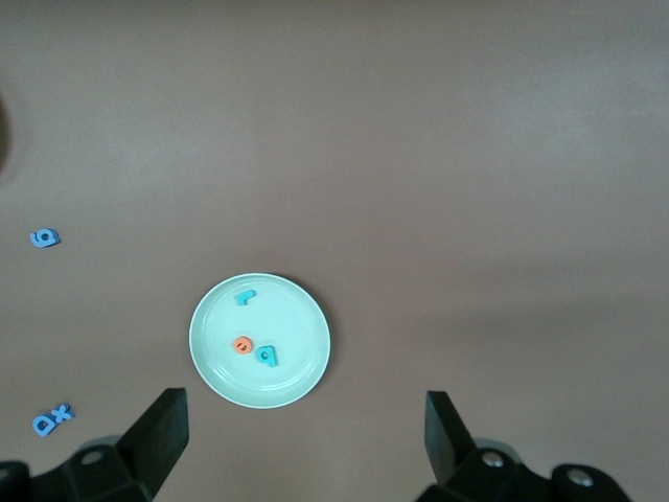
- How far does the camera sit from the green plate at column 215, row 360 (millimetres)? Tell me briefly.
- Close to 584 millimeters.
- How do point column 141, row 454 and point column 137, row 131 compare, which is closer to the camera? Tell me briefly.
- Point column 141, row 454 is closest.
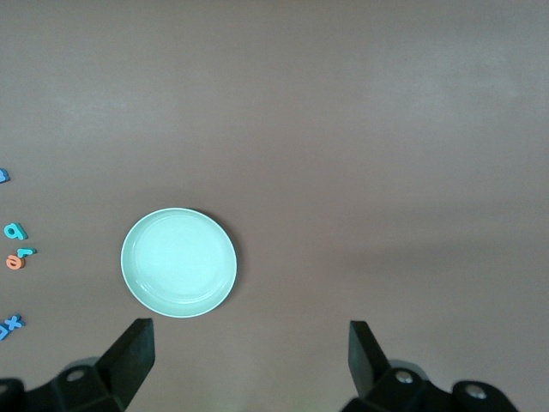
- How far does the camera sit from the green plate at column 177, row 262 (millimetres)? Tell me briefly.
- Close to 587 millimeters.
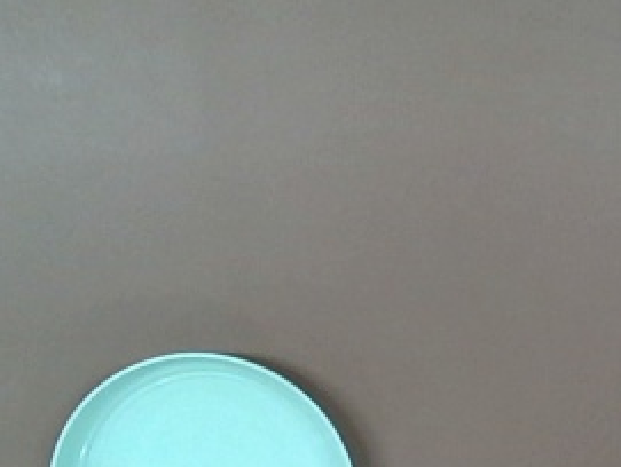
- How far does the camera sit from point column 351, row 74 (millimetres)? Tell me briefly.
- Close to 567 millimeters.
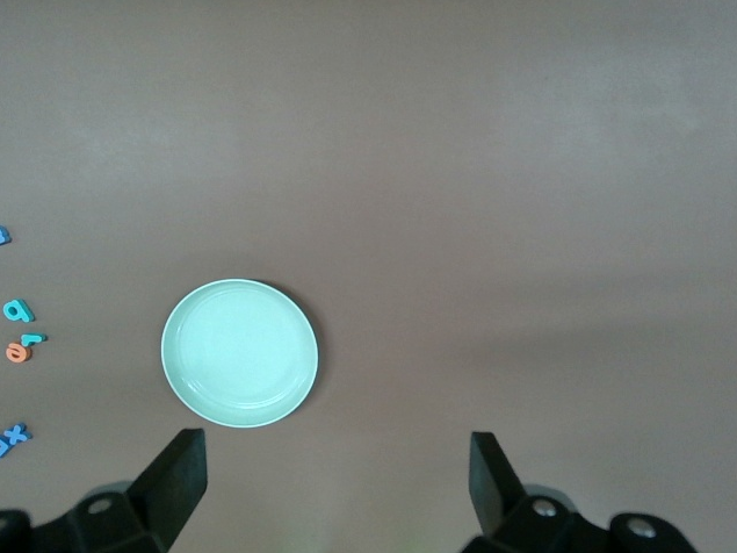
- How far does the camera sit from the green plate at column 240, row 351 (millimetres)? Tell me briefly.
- Close to 587 millimeters.
